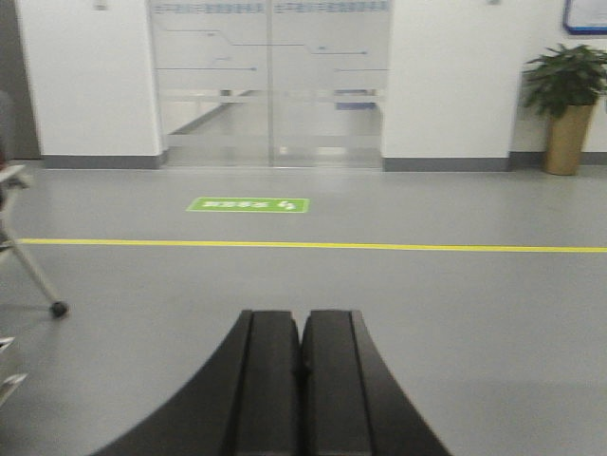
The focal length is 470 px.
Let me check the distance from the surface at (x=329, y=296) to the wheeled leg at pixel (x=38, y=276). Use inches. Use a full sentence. The wheeled leg at pixel (x=38, y=276) lies at a distance from the surface at (x=329, y=296) of about 42.0 inches.
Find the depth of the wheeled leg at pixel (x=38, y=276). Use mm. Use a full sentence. From the viewpoint of this photo, the wheeled leg at pixel (x=38, y=276) is 1632 millimeters away.
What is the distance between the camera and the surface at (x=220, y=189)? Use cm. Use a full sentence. Measured from the camera, the surface at (x=220, y=189) is 320.3 centimeters away.
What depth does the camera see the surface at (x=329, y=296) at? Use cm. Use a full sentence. The surface at (x=329, y=296) has a depth from the camera of 187.4 centimeters.
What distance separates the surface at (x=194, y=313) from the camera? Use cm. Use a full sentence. Seen from the camera, the surface at (x=194, y=313) lies at a depth of 176.7 centimeters.
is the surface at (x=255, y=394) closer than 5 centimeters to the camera Nope.
